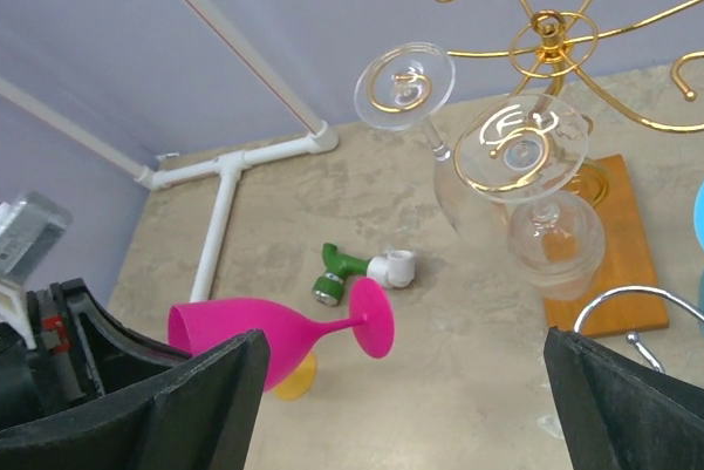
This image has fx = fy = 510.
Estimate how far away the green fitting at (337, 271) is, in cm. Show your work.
Actual size ~ 7.0 cm
Opposite edges: (324, 302), (346, 254)
Size in the image = sqrt((346 - 324)**2 + (302 - 254)**2) = 53 px
Depth = focal length * actual size / size in the image = 510 * 7.0 / 53 = 67.4 cm
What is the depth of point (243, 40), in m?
0.629
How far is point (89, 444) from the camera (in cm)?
6.8
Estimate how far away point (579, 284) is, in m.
0.371
